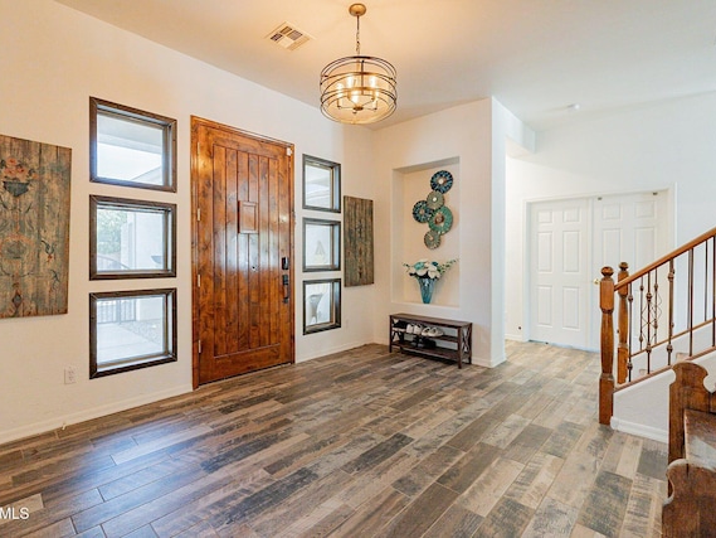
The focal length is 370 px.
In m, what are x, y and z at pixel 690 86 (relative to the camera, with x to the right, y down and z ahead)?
(3.56, -1.96, 4.12)

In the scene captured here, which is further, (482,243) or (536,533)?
(482,243)

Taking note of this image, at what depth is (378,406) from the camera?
3101 mm

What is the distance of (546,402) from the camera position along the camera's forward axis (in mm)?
3269

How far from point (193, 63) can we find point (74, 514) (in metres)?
3.54

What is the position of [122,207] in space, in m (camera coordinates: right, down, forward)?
(-1.94, -0.51, 2.94)

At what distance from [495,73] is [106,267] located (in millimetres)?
4030

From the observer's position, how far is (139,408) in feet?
9.70

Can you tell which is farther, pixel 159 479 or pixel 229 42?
pixel 229 42

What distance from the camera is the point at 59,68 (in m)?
2.60

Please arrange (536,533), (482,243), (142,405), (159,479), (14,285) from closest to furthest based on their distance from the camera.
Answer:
(536,533) → (159,479) → (14,285) → (142,405) → (482,243)

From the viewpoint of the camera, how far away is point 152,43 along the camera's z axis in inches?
122

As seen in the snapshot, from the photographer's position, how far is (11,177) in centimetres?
237

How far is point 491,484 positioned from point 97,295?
303 centimetres

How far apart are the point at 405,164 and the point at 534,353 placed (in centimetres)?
303

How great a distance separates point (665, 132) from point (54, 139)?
6.19 meters

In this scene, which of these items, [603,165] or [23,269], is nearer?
[23,269]

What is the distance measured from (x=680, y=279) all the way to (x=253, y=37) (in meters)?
5.22

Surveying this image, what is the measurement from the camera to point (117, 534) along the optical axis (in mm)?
1605

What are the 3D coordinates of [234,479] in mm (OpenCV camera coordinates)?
(-698, 1186, 2039)

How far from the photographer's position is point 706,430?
6.06 ft

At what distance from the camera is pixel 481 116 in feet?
14.3

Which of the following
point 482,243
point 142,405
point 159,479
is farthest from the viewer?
point 482,243
